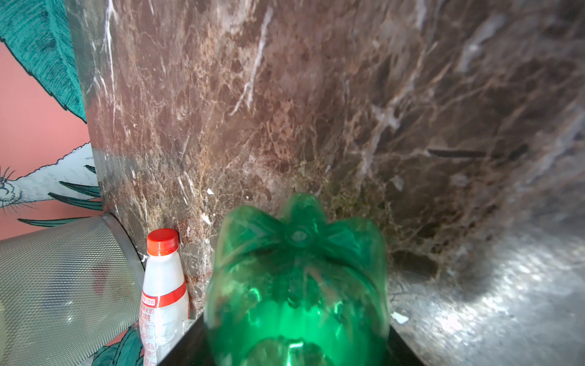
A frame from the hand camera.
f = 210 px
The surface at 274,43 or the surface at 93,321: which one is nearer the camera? The surface at 274,43
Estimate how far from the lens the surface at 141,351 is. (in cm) Approximately 67.6 centimeters
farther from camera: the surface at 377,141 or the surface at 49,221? The surface at 49,221
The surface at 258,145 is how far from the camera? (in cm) Approximately 13.1 centimeters
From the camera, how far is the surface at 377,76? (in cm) Approximately 8.2 centimeters
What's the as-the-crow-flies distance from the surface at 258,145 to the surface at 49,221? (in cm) Approximately 57.6 centimeters
